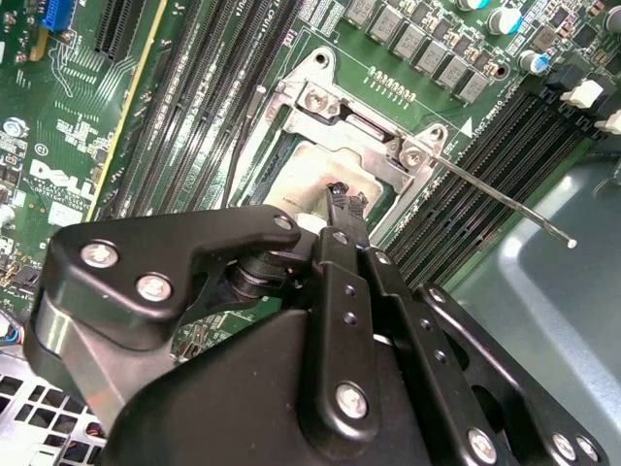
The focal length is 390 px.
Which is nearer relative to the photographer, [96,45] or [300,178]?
[96,45]

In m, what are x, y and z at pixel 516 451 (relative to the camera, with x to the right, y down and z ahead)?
(0.047, 0.050, 0.086)

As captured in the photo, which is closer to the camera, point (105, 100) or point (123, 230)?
point (123, 230)

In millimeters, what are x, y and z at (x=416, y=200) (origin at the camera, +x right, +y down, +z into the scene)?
(49, -13, 175)

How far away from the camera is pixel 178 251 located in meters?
0.083

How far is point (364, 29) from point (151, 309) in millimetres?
121

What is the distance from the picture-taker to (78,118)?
151mm

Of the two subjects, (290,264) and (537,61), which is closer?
(290,264)

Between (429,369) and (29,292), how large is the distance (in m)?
0.204

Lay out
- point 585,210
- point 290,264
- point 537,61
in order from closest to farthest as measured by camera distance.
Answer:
point 290,264
point 537,61
point 585,210

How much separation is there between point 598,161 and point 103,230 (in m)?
0.189

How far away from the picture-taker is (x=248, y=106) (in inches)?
5.89

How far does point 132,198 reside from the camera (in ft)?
0.541

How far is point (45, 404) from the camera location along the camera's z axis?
0.235m

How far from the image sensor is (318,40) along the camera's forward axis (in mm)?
139

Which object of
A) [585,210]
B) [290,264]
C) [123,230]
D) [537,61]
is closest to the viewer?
[123,230]

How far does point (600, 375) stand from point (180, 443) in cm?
14.0

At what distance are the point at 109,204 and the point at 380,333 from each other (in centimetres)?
12.0

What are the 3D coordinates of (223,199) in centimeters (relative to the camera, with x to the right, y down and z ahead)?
(-3.7, -1.3, 16.9)

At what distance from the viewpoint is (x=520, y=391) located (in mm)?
93

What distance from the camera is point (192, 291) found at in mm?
96

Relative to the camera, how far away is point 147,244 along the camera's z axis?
8.0cm

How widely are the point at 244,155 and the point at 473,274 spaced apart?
127mm
